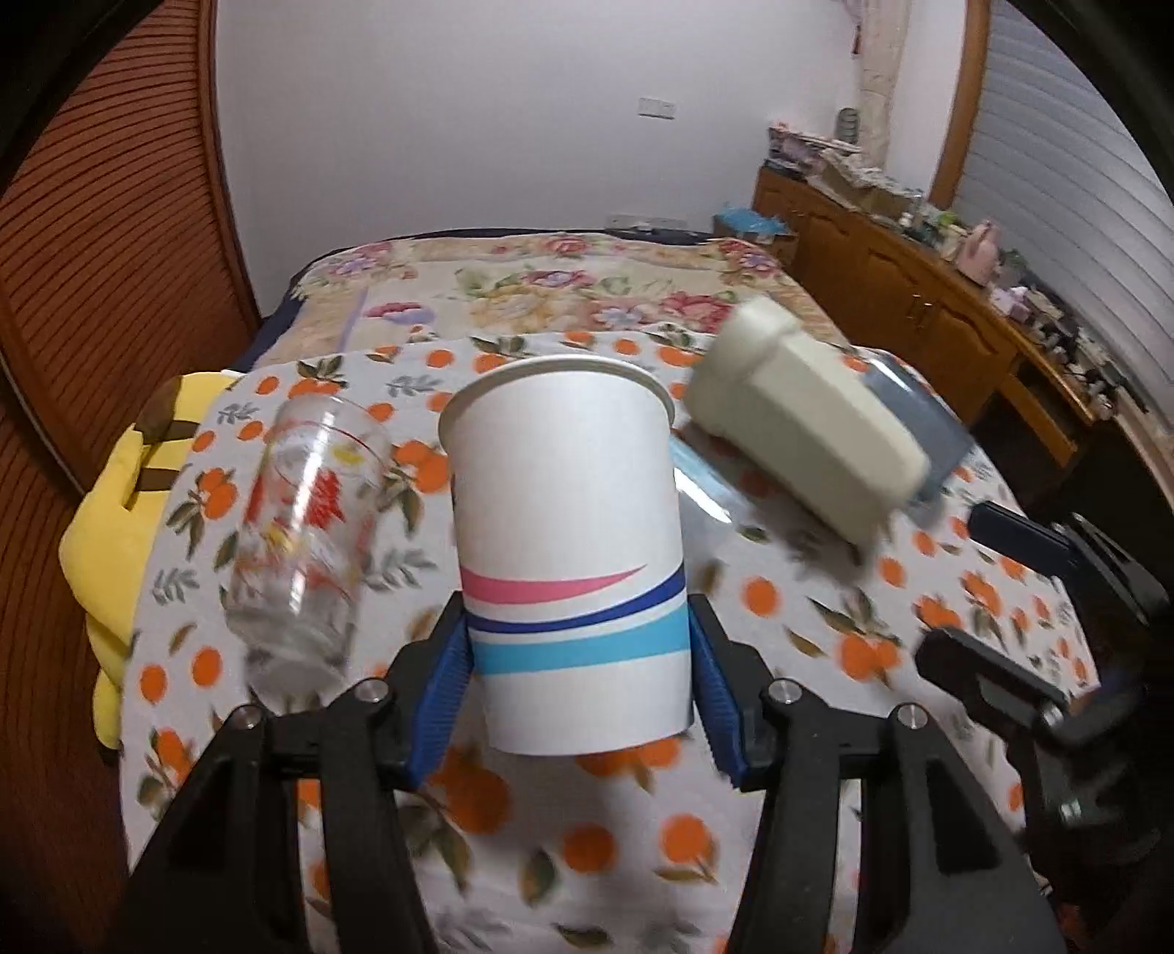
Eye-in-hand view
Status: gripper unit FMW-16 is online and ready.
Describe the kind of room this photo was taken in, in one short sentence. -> It looks like a bedroom with a bed against a white wall.
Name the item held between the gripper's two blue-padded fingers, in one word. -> Cup
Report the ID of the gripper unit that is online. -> Unit FMW-16
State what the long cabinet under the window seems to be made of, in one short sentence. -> The cabinet seems to be made of brown wood.
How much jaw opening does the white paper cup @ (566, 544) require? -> About 5cm
